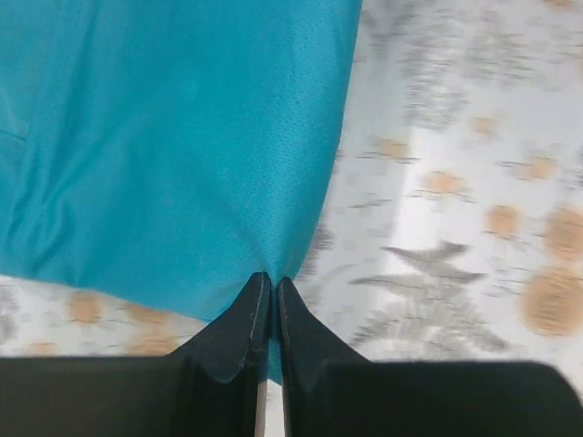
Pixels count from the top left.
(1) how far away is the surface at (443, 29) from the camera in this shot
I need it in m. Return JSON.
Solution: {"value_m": 0.256}
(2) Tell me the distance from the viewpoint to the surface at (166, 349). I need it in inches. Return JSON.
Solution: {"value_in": 9.6}
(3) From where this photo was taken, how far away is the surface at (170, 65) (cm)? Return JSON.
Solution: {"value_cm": 23.8}
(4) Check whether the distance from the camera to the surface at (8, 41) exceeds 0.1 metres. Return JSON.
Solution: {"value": true}
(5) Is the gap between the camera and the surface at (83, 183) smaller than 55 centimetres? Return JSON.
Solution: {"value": true}
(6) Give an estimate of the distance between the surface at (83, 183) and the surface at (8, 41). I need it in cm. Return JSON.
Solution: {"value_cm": 9.3}
